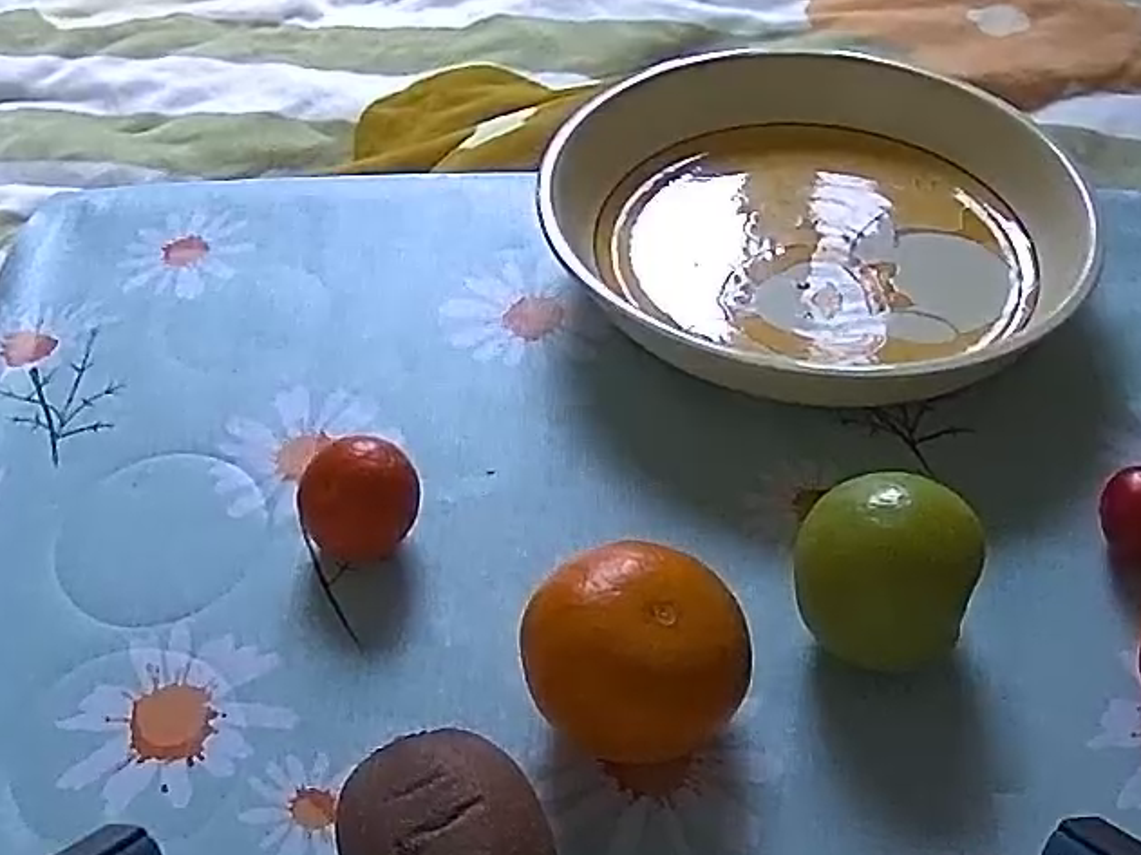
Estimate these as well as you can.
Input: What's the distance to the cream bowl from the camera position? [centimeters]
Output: 50.1
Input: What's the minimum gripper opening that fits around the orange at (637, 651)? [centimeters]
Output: 5.6
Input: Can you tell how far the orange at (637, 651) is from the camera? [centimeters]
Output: 32.5
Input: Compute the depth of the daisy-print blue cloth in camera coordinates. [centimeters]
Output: 38.5
